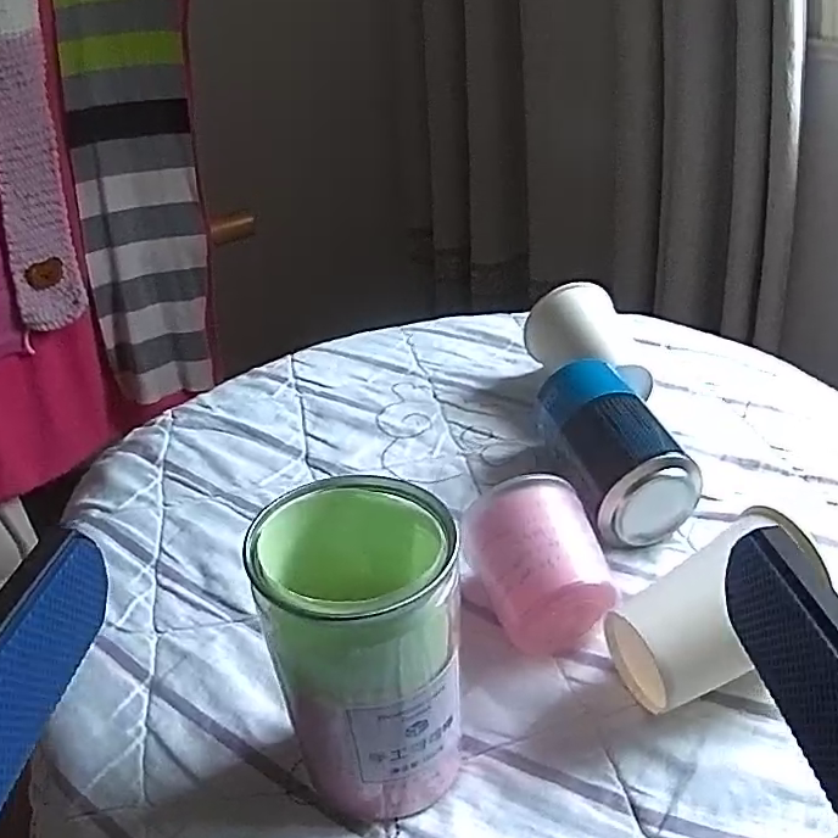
By the rule that equal-sized things look smaller with distance, which of two equal-sized objects at these positions would seem smallest, the white paper cup seen at (573, 325) or the pink cup seen at (532, 546)?
Answer:
The white paper cup.
Which side edge of the image, left or right, would the white paper cup seen at (573, 325) reach first if pushed sideways along the shortest route out?
Answer:
Right.
Would a stick that only spans the distance from the camera to the white paper cup seen at (573, 325) be long enough to touch the pink cup seen at (532, 546) from the camera?
Answer:
Yes.
